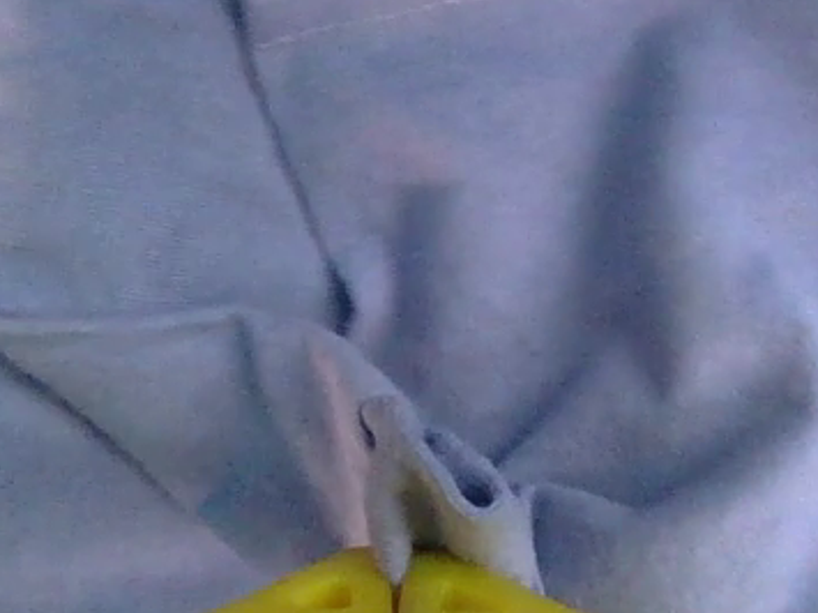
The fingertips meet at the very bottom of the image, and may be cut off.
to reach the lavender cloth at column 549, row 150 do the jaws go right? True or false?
True

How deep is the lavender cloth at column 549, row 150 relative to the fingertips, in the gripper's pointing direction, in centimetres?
Approximately 4.4 cm

